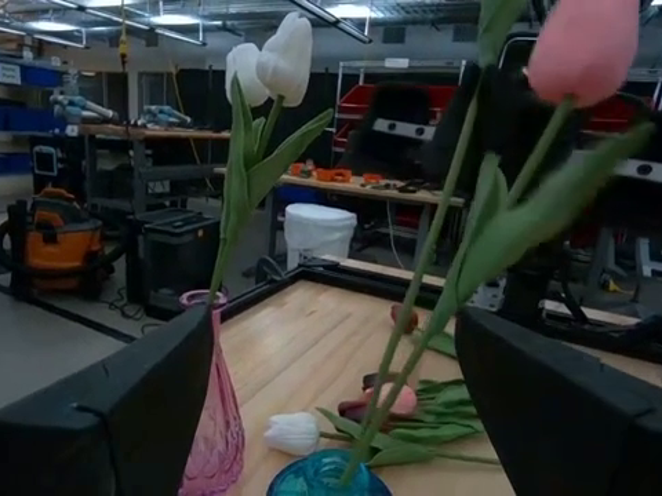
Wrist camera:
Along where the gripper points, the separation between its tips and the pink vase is 6.5 inches.
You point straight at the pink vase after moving 2.9 inches to the left and 8.2 inches down.
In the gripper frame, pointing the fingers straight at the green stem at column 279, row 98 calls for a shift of 0.9 inches to the left and 2.0 inches up.
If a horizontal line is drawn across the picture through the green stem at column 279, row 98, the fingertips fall below it.
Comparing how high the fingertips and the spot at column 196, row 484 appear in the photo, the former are higher.
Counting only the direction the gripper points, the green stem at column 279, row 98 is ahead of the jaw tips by 6.5 inches.
